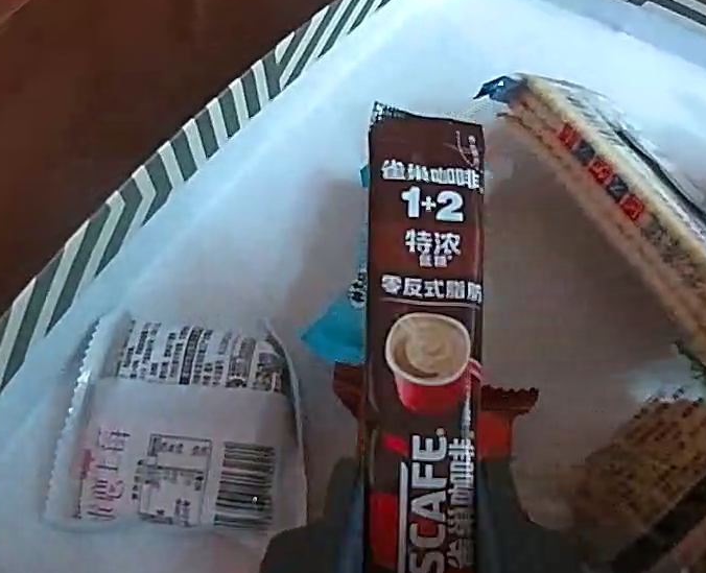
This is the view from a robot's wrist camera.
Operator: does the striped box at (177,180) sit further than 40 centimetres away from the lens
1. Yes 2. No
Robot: 2
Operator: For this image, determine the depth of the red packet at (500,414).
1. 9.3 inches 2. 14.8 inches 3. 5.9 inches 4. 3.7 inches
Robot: 3
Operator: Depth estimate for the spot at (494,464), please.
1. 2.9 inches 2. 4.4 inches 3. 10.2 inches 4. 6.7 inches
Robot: 2
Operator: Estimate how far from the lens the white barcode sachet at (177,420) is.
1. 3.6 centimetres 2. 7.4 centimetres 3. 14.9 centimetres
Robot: 3
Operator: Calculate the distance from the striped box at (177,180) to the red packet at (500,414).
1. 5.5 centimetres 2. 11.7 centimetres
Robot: 2
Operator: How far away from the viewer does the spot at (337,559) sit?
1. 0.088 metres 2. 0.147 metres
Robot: 1
